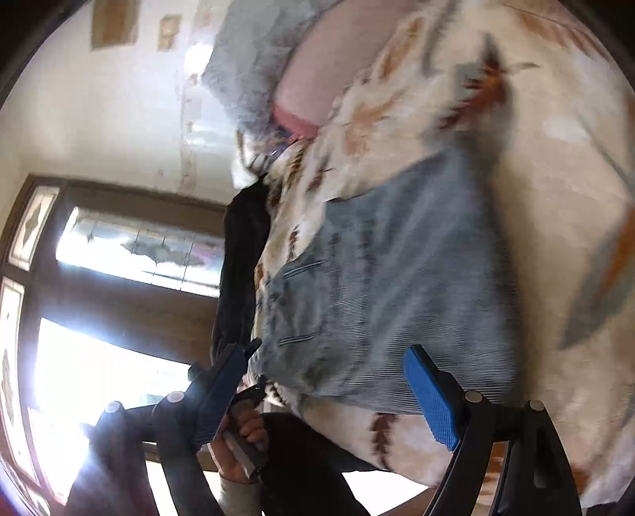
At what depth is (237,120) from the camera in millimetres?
652

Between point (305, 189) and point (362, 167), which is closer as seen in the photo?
point (362, 167)

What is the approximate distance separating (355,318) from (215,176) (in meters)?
1.425

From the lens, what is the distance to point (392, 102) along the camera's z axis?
0.268 metres

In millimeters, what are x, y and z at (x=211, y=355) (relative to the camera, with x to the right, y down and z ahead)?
(-394, 272, 787)

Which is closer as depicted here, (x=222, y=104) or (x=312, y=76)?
(x=312, y=76)

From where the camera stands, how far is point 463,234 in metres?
0.145

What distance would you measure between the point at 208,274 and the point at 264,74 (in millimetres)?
1123

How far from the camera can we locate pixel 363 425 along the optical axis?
20.6 cm

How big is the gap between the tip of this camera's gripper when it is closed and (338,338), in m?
0.135

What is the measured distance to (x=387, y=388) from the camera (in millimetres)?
164

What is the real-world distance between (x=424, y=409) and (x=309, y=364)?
223mm

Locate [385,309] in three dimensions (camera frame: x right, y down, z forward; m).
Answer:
(0.054, 0.025, 0.204)

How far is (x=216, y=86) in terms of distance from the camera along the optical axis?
0.594 meters

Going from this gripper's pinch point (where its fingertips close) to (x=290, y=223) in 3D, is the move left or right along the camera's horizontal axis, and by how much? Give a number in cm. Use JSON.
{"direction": "left", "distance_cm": 8.2}

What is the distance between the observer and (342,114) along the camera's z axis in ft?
1.467

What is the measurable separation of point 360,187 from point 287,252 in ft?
0.972

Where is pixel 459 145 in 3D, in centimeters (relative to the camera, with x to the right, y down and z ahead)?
(11.0, -10.7, 15.2)

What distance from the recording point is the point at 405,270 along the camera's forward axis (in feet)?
0.641

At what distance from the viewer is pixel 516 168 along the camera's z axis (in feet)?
0.364

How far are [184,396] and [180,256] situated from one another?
1447mm

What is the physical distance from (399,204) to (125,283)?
1.449 m

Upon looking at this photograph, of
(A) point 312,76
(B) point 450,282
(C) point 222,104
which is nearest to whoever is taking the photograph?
(B) point 450,282

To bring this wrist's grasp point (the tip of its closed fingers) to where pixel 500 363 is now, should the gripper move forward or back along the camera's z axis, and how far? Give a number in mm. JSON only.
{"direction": "back", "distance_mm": 28}

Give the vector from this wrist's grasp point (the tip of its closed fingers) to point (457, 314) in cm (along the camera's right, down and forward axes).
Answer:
(8.5, -1.5, 0.9)

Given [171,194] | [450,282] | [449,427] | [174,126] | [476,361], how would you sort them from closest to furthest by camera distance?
1. [449,427]
2. [476,361]
3. [450,282]
4. [174,126]
5. [171,194]
